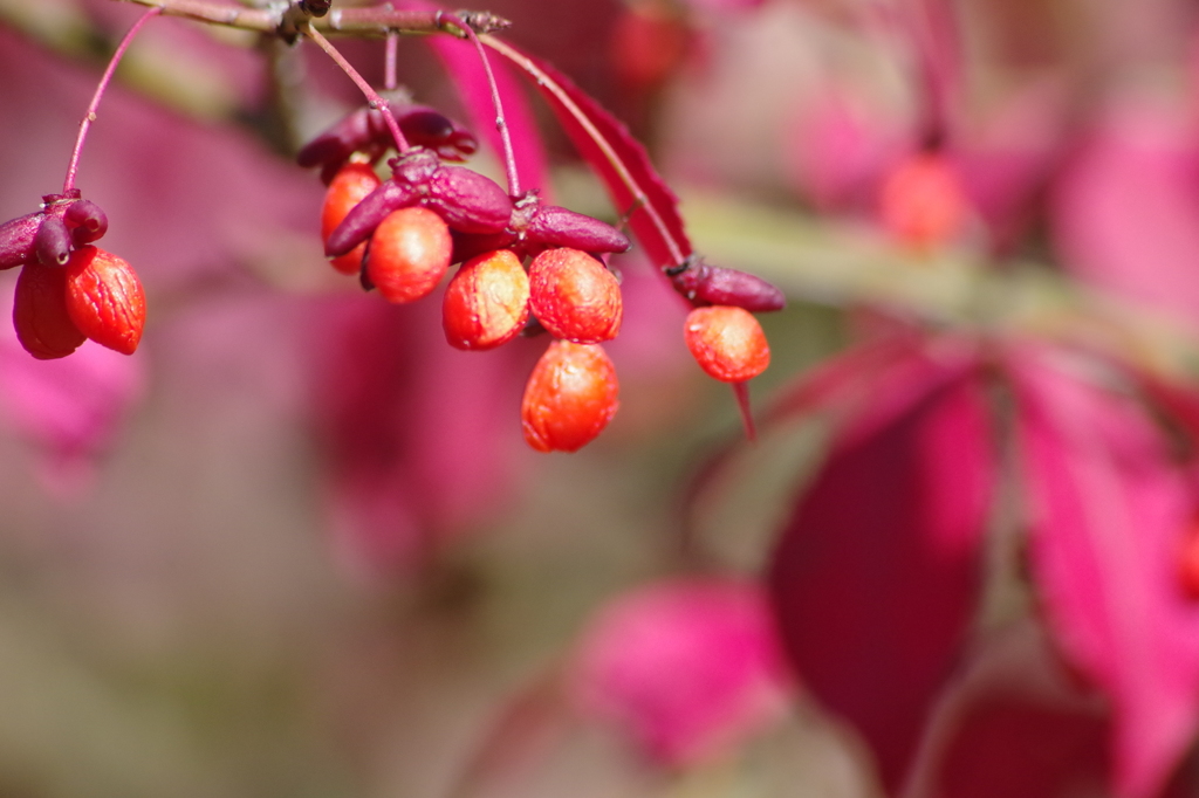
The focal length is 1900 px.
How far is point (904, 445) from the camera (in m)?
0.161
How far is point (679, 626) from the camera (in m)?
0.196
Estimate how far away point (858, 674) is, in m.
0.153
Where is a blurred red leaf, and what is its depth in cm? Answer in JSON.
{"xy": [889, 557], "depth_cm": 15.8}
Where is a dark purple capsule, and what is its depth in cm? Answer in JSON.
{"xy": [726, 288], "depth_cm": 10.8}
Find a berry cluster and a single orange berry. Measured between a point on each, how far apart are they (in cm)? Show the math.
Berry cluster: pixel (490, 260), depth ≈ 10.4 cm
Single orange berry: pixel (343, 205), depth ≈ 11.2 cm
Difference in the image plane ≈ 1.0 cm
Depth difference = 11.2 - 10.4 = 0.8 cm
Straight-line distance = √(difference in the image plane² + depth difference²) = √(1.0² + 0.8²) = 1.3 cm
